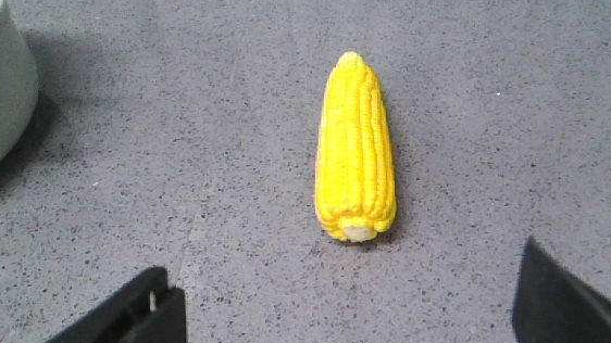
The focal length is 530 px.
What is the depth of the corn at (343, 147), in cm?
35.8
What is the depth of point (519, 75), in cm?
46.2
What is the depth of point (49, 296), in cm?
33.0
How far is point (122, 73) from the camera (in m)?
0.49
